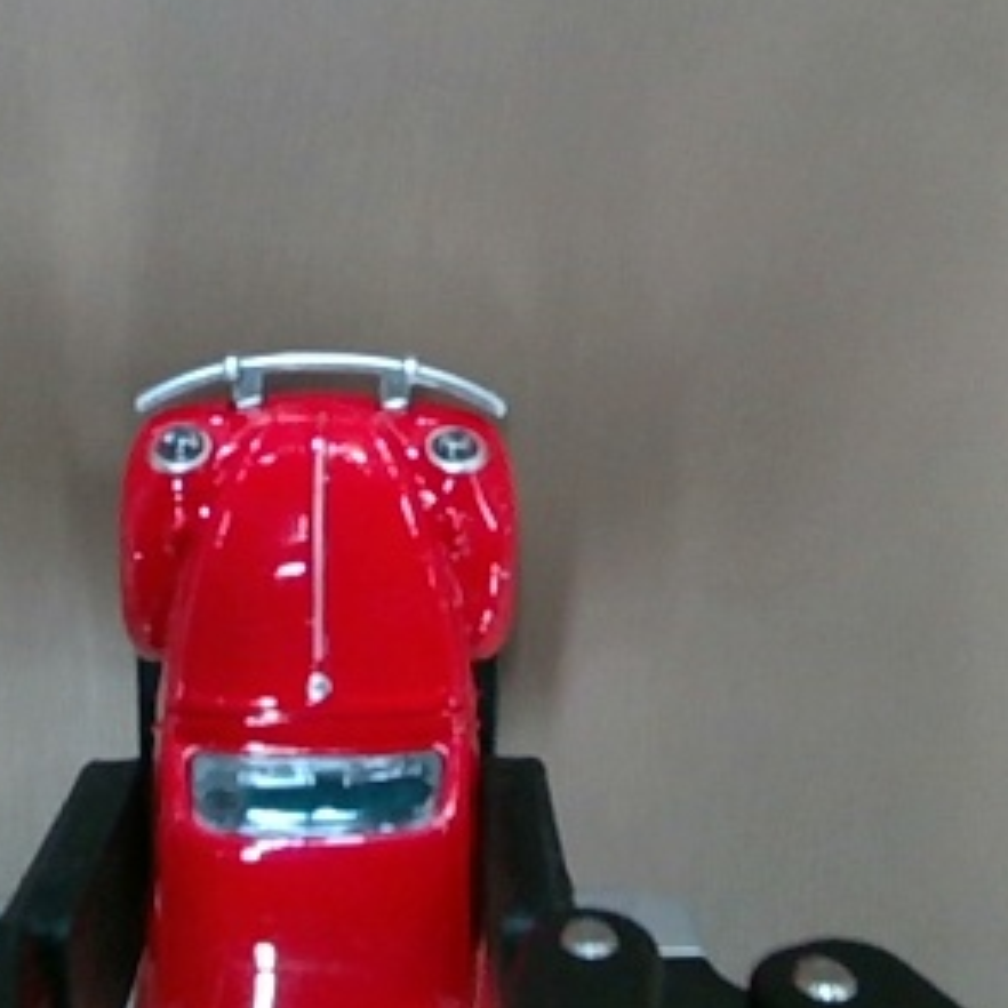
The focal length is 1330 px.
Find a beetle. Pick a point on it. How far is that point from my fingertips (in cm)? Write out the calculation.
Where the fingertips would meet: pixel (314, 832), depth ≈ 16.4 cm
Beetle: pixel (313, 536), depth ≈ 13.4 cm
Forward = object depth - fingertip depth = 13.4 - 16.4 = -3.0 cm
Right of the fingertips ≈ 0.2 cm
Down from the fingertips ≈ -4.1 cm
Distance = √(forward² + right² + down²) = √((-3.0)² + 0.2² + (-4.1)²) = 5.1 cm
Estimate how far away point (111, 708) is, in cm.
16.7
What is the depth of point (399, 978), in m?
0.130
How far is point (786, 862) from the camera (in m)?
0.175
